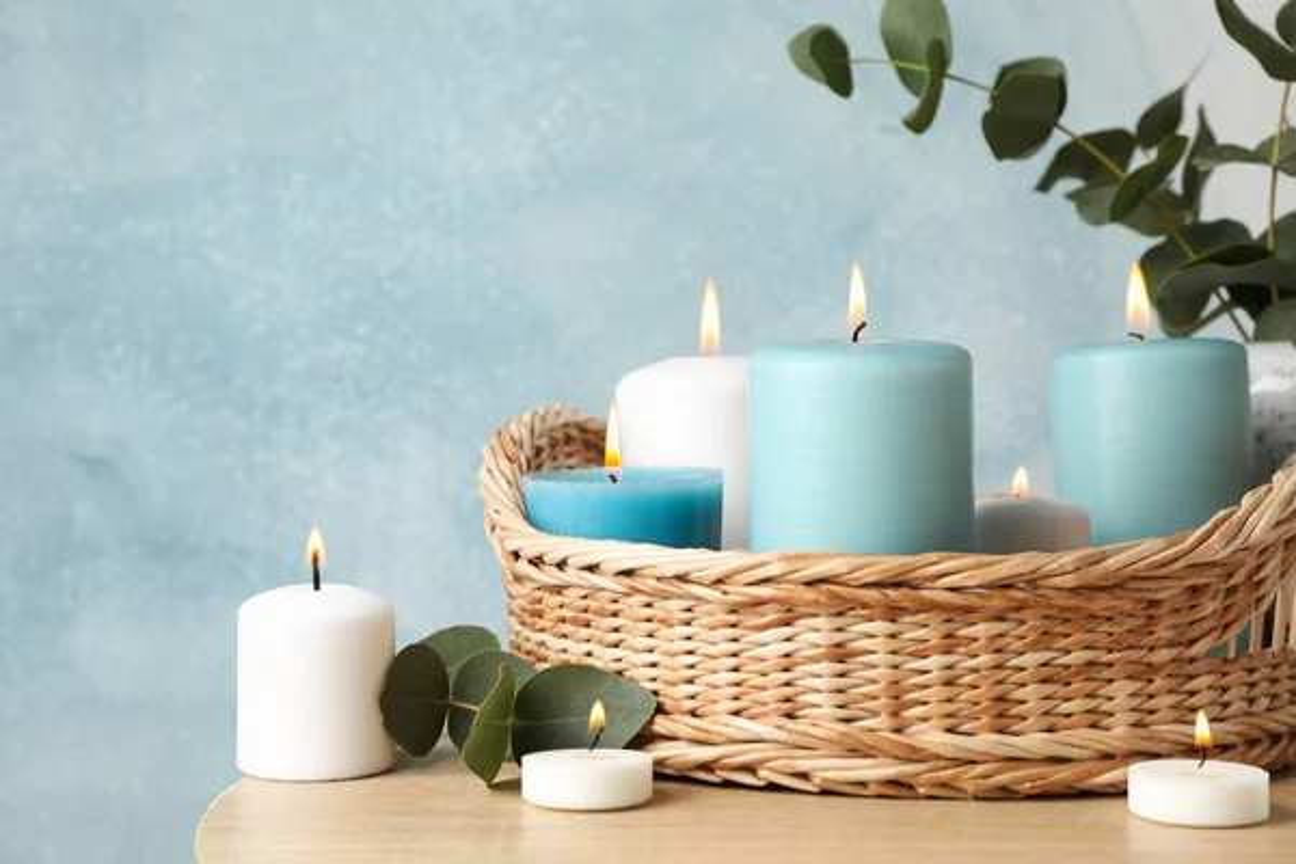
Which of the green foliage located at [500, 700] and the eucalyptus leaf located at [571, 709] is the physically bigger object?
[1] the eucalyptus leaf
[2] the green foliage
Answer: [2]
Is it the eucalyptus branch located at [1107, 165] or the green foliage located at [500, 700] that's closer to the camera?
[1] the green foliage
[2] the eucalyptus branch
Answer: [1]
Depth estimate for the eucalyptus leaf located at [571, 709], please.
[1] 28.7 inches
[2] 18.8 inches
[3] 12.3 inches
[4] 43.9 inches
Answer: [1]
